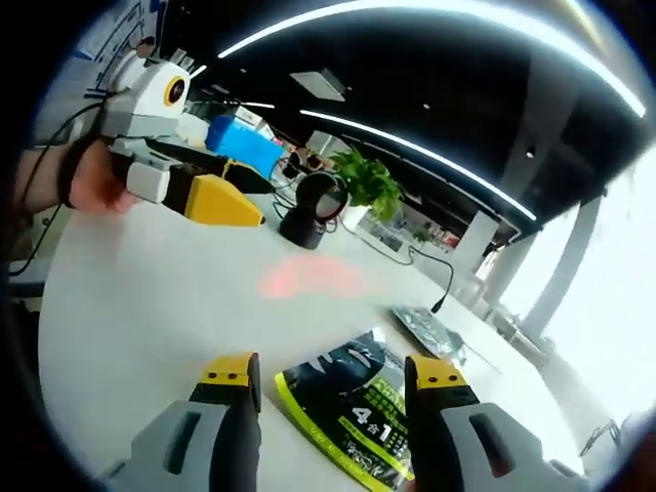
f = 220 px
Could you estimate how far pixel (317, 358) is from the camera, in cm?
14.5

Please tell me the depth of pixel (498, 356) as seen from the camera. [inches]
17.5

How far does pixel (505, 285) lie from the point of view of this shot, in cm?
321.1

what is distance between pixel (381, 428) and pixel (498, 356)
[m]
0.561

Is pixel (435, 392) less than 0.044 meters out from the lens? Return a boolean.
False

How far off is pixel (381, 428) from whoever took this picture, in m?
0.111

